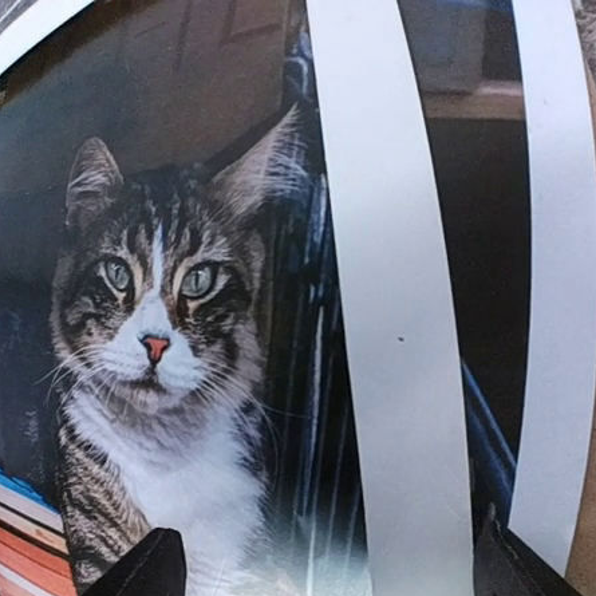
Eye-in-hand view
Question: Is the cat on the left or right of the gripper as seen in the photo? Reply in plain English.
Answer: For the cat, it's left.

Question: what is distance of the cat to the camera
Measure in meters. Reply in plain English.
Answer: Depth: 0.132 m.

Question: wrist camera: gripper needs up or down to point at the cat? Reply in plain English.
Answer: Up, in its own frame.

